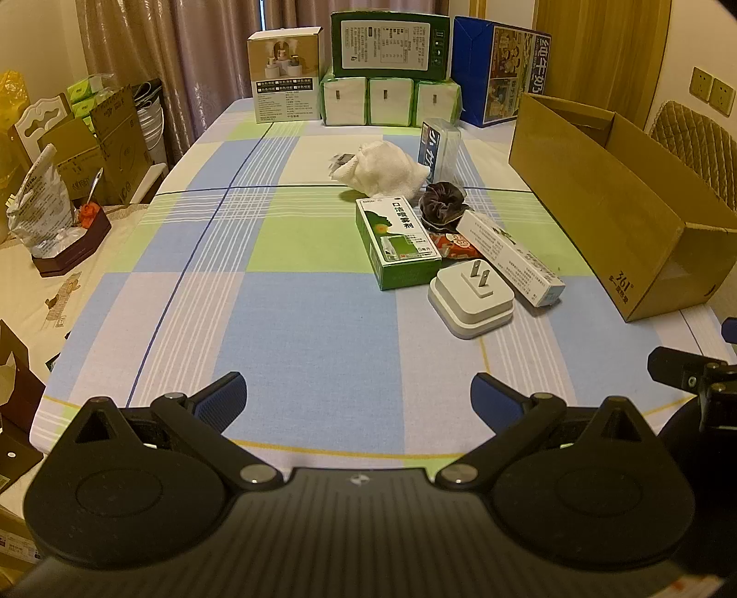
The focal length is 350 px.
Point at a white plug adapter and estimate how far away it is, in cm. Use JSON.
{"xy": [466, 293], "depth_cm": 27.9}
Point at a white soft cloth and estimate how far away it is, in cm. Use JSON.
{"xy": [380, 169], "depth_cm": 38.7}
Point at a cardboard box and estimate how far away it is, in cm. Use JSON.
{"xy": [651, 229], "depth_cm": 23.4}
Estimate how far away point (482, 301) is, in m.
0.273
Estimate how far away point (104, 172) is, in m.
0.886
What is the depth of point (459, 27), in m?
0.500
